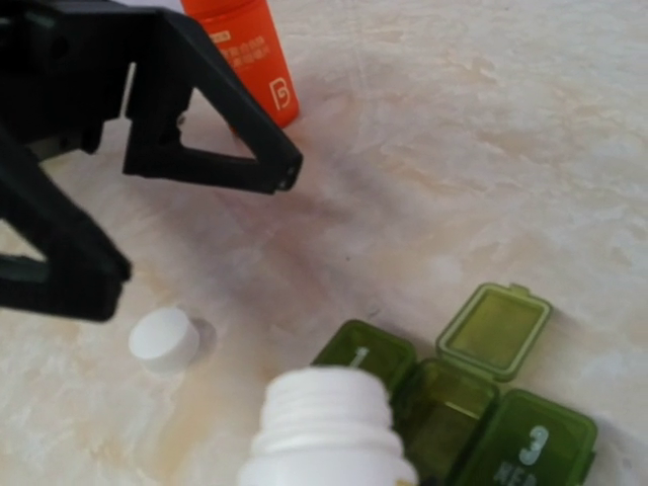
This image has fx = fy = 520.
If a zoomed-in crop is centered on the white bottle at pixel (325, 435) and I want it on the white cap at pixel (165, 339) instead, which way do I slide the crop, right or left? Left
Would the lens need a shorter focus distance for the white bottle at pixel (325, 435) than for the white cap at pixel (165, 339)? Yes
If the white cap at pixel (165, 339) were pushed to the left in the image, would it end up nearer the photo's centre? No
